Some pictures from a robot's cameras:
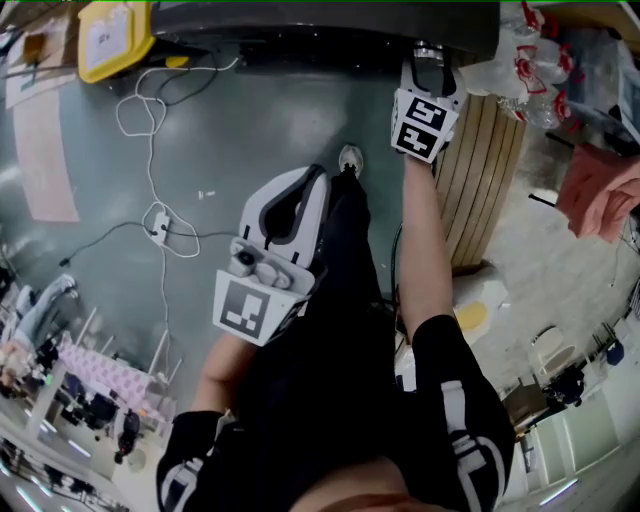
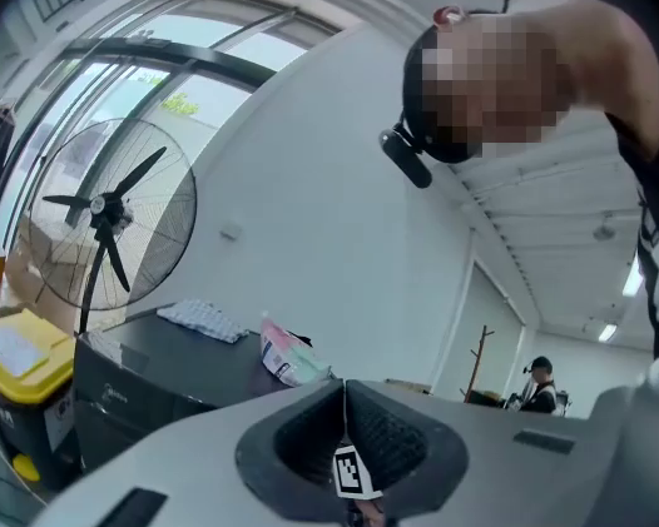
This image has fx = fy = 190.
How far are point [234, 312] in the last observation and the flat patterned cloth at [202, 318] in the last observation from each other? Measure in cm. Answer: approx. 55.1 cm
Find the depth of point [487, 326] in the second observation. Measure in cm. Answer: approx. 240.0 cm
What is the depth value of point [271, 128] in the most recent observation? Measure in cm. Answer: approx. 124.0 cm
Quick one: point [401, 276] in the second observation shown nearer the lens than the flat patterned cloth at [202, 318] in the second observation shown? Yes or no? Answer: no
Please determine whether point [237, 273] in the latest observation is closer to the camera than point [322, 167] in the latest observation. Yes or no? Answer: yes
